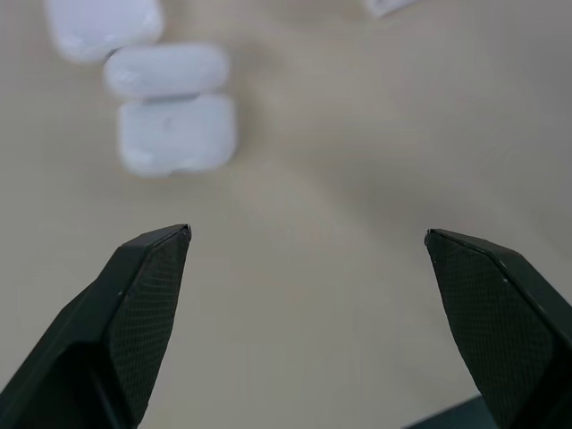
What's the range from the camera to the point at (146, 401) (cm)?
6.9 centimetres from the camera.
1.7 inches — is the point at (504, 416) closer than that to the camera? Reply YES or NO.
NO.
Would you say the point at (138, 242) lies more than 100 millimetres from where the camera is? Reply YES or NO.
NO.
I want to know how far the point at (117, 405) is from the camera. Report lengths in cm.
I'd estimate 6.1 centimetres.
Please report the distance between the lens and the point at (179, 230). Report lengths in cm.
Approximately 9.3 centimetres.
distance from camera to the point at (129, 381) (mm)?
It's roughly 63 millimetres from the lens.
